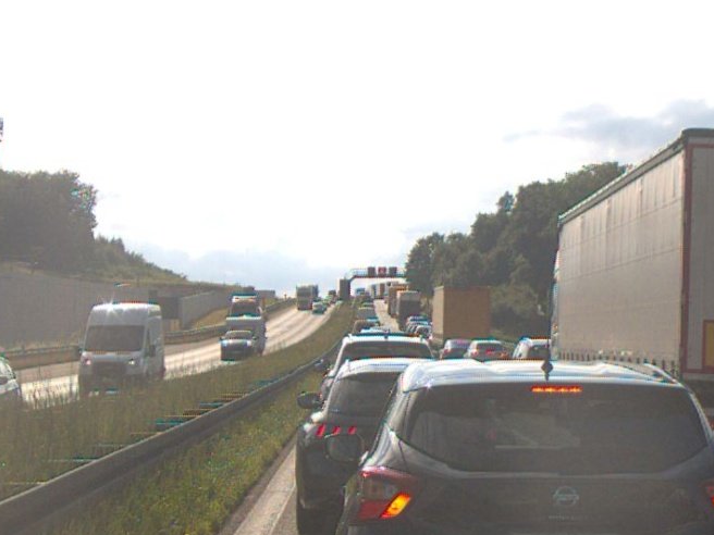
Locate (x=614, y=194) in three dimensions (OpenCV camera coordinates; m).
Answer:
(4.00, -1.08, 27.26)

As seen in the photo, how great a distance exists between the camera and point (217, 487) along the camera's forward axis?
54.8 ft

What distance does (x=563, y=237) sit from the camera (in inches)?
1341

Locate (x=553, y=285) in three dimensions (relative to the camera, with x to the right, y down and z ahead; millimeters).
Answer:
(4127, 358, 36891)

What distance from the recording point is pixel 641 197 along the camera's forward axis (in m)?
24.3

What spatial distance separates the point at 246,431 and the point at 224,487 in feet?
23.0

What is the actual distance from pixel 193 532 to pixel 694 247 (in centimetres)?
956

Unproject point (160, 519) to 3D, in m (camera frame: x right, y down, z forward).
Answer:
(-1.39, 1.71, 12.49)

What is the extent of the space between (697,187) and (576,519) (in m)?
15.0

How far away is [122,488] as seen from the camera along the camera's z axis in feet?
43.1

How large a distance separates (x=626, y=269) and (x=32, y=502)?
1746cm

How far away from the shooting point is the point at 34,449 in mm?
11995

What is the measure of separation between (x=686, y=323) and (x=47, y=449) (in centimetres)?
1015

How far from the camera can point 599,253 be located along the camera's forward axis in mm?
28864

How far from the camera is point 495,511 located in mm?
6501

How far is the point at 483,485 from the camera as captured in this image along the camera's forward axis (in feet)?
21.8

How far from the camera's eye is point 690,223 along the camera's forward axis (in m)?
20.9
